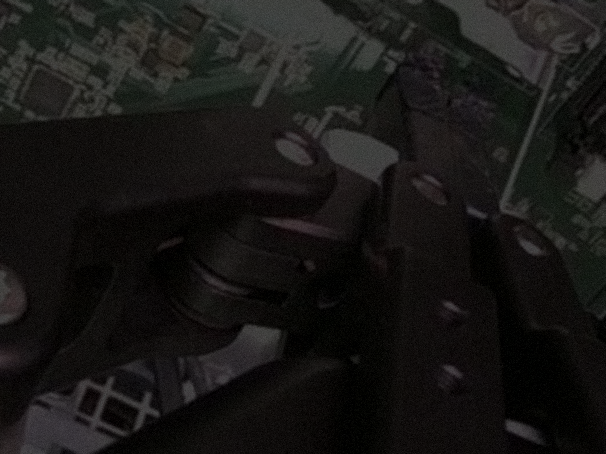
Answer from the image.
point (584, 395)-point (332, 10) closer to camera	point (584, 395)
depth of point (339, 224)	115 mm
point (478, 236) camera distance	125 mm
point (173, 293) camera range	111 mm
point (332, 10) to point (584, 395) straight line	152 mm
